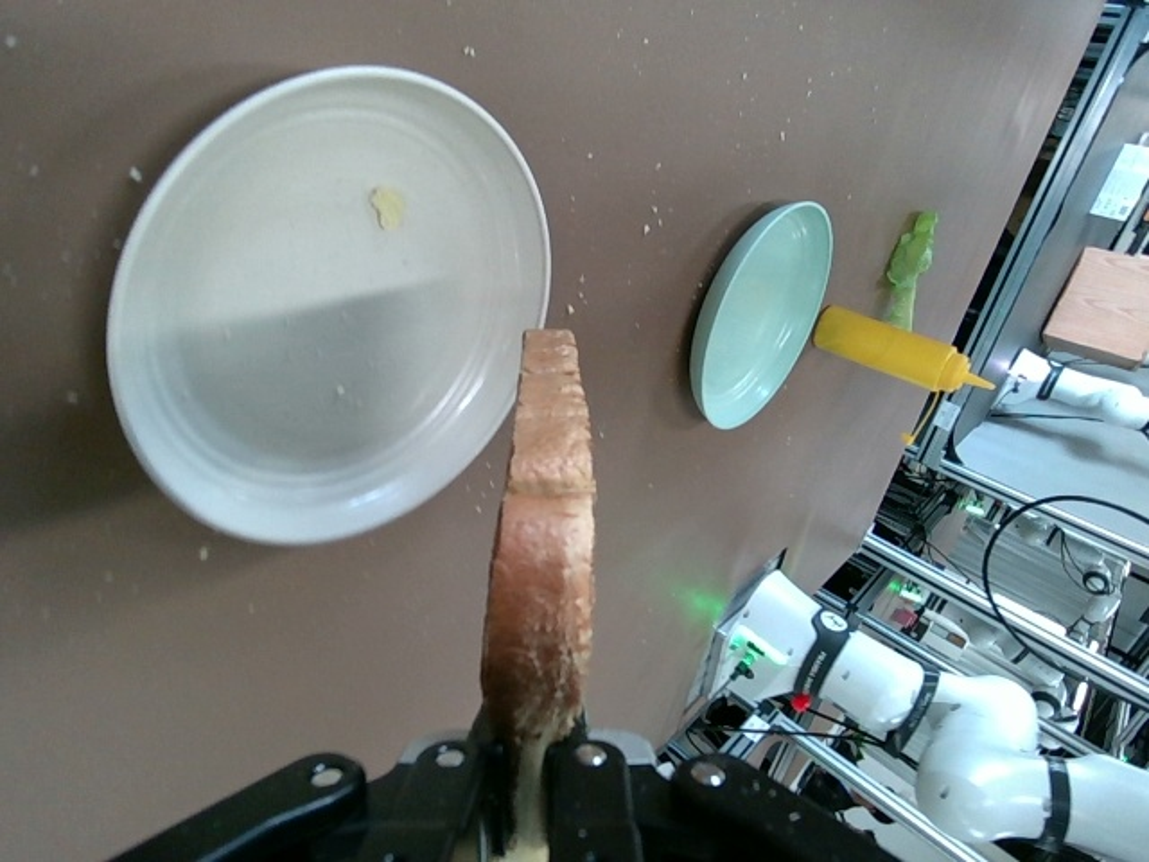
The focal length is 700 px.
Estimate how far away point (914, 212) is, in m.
0.867
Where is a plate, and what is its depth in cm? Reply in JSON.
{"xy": [333, 273], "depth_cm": 28.0}
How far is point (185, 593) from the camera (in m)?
0.304
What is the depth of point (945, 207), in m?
0.966
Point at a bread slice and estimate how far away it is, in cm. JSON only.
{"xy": [541, 593], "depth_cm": 11.7}
